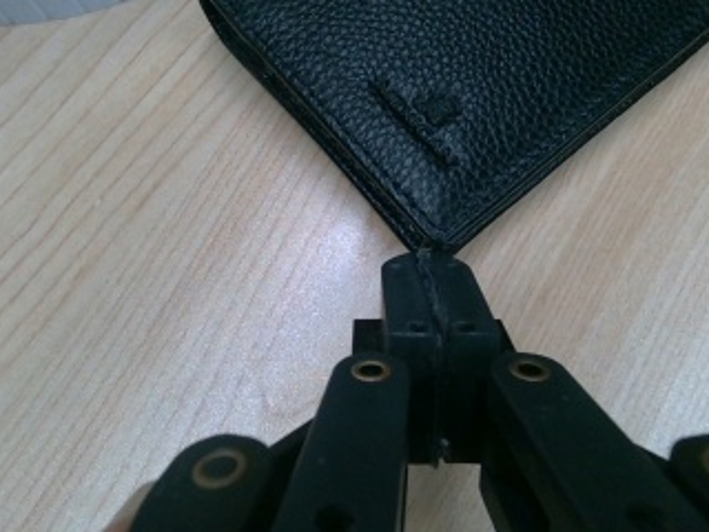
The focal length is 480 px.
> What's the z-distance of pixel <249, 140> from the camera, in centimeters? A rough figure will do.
I'd say 13 centimeters.
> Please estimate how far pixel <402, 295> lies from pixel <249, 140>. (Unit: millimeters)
Around 67 millimeters.
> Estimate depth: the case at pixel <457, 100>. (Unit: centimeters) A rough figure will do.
It's 11 centimeters away.
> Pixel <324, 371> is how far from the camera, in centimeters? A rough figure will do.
That's 11 centimeters.
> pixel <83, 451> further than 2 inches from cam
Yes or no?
yes
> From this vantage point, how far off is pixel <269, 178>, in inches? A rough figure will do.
I'd say 5 inches.
